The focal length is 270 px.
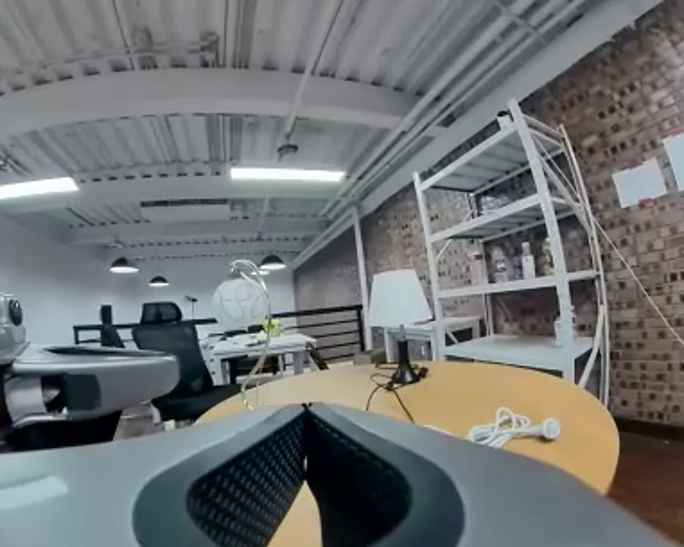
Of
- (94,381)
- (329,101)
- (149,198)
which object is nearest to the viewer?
(94,381)

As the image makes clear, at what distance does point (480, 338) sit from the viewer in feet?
6.211

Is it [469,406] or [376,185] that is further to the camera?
[376,185]

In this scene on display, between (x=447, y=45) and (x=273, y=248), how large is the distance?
4.115 m

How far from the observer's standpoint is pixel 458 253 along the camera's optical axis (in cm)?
228.0

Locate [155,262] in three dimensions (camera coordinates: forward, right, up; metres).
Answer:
(4.159, -3.310, 0.195)

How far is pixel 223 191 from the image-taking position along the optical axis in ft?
9.869

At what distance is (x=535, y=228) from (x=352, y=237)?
8.920 ft

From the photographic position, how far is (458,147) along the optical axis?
2.149 meters

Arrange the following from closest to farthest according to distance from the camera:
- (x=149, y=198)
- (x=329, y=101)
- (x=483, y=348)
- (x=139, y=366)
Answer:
(x=139, y=366), (x=483, y=348), (x=329, y=101), (x=149, y=198)

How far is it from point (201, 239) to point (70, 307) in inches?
105.74

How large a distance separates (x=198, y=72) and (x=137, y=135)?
108.4 cm

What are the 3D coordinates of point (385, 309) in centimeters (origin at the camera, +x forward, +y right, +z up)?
(77.2, 12.4, -10.3)

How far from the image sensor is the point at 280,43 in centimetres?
149.1

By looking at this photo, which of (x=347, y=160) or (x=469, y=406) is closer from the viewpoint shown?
(x=469, y=406)

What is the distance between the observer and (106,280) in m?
3.773

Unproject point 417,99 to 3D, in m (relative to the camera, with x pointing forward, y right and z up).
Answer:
(2.159, 0.698, 1.550)

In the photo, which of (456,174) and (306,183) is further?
(306,183)

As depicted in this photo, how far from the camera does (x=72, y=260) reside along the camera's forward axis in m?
3.496

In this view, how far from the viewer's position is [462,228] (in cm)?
157.3

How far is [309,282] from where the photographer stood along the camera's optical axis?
5.763 meters

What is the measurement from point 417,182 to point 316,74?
3.782 ft

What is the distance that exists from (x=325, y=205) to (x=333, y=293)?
5.509 feet
